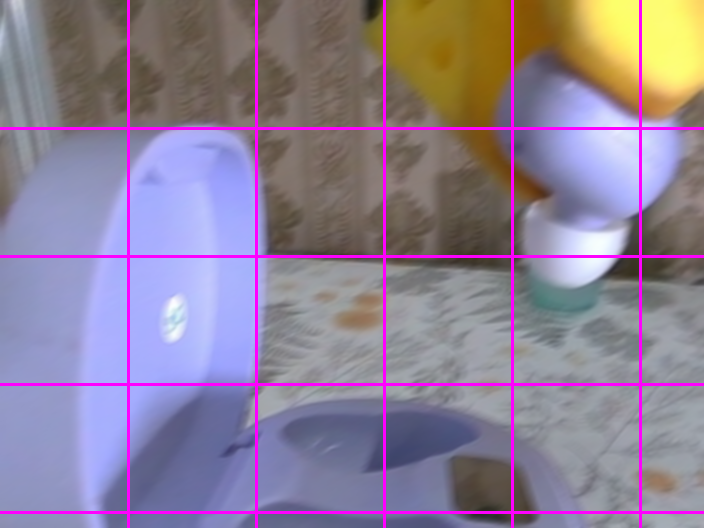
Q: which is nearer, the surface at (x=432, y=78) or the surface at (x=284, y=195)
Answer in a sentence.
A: Between the surface at (x=432, y=78) and the surface at (x=284, y=195), the one closer to the camera is the surface at (x=432, y=78).
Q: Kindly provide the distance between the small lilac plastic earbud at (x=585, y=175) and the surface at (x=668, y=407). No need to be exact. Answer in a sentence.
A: distance from the small lilac plastic earbud at (x=585, y=175) to the surface at (x=668, y=407) is roughly 17in
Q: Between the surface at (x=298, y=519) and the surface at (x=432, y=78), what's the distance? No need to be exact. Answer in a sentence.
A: The vector from the surface at (x=298, y=519) to the surface at (x=432, y=78) has a length of 2in.
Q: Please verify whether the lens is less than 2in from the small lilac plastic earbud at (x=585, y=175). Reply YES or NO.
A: NO.
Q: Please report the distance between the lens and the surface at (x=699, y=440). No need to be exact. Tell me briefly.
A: The surface at (x=699, y=440) is at a depth of 17in.
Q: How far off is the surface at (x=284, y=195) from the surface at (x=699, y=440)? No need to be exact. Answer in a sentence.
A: The surface at (x=284, y=195) lies at a distance from the surface at (x=699, y=440) of about 19in.
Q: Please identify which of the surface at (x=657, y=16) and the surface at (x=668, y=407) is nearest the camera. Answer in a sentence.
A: Of the surface at (x=657, y=16) and the surface at (x=668, y=407), the shallower in depth is the surface at (x=657, y=16).
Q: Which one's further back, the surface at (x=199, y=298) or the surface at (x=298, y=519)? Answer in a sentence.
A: Between the surface at (x=199, y=298) and the surface at (x=298, y=519), the more distant from the lens is the surface at (x=199, y=298).
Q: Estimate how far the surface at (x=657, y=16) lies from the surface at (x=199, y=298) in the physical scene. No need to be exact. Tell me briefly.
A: Straight-line distance, the surface at (x=199, y=298) to the surface at (x=657, y=16): 2in.
